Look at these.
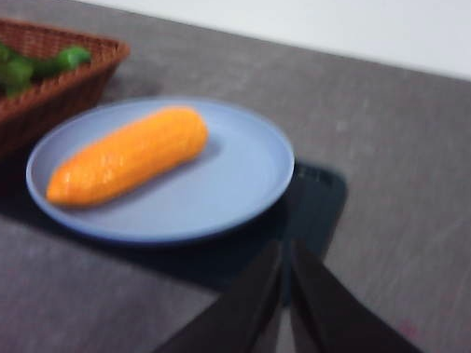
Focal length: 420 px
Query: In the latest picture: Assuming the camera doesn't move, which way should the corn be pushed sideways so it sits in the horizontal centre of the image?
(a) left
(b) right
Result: (b)
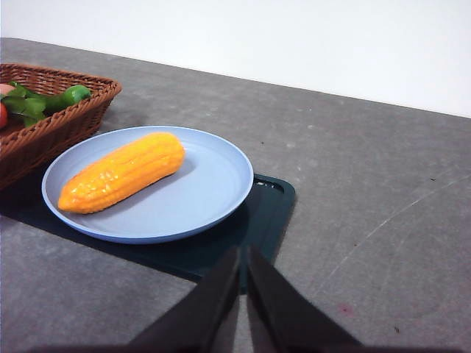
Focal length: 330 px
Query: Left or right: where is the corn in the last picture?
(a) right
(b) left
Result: (b)
